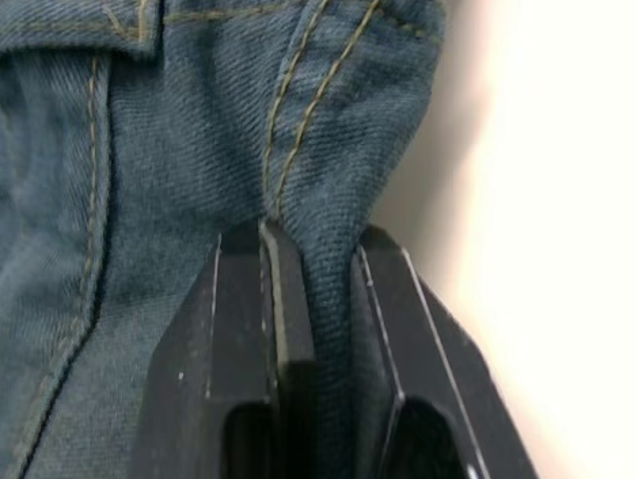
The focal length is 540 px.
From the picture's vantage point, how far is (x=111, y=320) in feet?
0.329

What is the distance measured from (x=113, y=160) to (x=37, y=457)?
0.055 m

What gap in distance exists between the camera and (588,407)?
0.314 ft

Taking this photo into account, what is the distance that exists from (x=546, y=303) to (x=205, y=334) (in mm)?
69

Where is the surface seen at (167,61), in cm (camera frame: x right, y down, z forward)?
(-2.9, -3.4, 9.7)

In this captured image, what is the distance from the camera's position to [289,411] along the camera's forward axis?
0.210ft

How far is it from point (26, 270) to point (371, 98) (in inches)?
3.11

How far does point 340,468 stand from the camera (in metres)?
0.074

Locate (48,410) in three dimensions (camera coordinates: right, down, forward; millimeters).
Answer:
(-49, 31, 95)

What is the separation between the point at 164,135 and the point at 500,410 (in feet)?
0.237

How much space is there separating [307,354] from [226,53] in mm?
60

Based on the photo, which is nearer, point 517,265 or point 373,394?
point 373,394

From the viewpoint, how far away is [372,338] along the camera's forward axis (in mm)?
66

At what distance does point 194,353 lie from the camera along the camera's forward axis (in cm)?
6.2

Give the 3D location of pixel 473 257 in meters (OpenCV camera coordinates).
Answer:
(0.030, 0.003, 0.109)

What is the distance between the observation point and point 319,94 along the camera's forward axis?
0.087m

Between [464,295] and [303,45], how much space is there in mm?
57

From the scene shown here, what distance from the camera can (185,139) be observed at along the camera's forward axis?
0.315ft

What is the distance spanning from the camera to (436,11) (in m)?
0.095

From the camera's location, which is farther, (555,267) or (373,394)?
(555,267)

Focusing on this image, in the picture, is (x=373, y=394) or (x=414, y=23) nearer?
(x=373, y=394)
